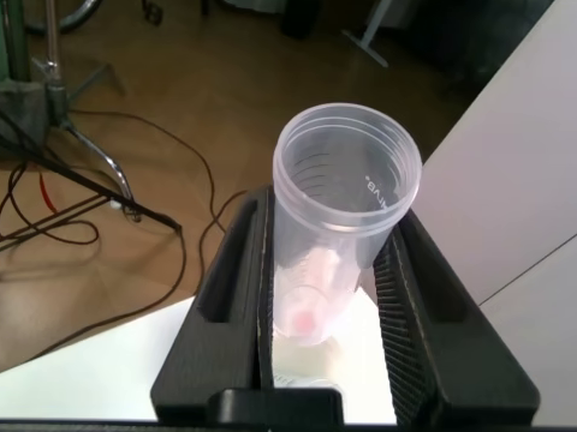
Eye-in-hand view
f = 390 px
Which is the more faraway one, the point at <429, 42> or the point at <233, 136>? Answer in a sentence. The point at <429, 42> lies farther out.
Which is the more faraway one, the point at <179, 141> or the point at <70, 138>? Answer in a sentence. The point at <179, 141> lies farther out.
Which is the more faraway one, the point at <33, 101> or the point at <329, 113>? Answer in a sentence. The point at <33, 101> lies farther out.
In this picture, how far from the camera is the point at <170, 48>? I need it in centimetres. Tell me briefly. About 213 cm.
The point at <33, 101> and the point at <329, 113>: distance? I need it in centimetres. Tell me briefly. ~141 cm
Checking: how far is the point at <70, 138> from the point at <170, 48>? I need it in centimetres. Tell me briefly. ~98 cm
